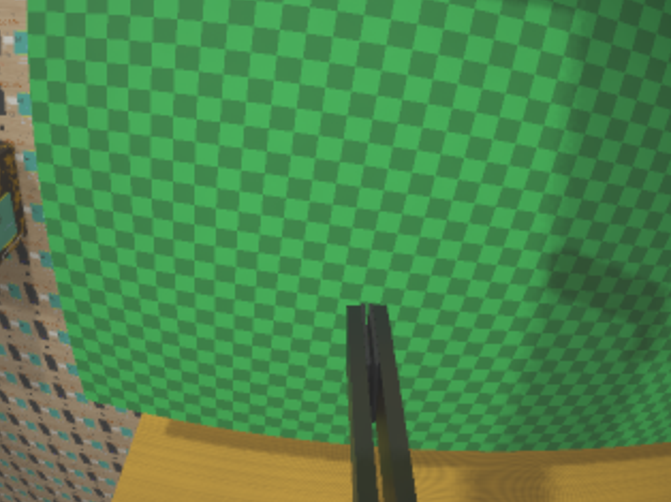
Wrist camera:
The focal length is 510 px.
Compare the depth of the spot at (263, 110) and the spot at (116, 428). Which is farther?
The spot at (116, 428).
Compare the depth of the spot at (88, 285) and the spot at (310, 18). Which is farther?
The spot at (88, 285).
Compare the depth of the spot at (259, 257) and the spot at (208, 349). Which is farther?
The spot at (208, 349).
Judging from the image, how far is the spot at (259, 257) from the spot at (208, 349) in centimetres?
7.6 cm.
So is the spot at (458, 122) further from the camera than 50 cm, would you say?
No.
